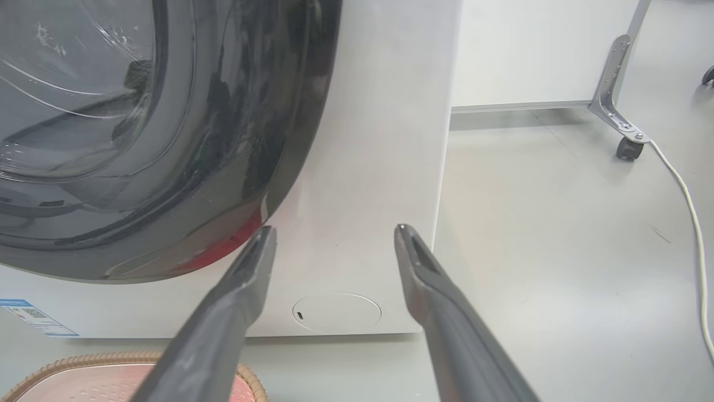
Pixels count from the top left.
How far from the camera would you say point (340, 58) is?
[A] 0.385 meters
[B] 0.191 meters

B

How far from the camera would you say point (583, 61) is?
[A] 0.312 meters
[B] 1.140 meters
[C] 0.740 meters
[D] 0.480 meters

C

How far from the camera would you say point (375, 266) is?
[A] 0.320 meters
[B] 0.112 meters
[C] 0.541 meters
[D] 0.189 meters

A

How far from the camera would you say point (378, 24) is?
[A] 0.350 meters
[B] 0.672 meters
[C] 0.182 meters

C

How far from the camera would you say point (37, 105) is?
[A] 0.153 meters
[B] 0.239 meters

B

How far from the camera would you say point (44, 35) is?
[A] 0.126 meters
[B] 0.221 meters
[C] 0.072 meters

B

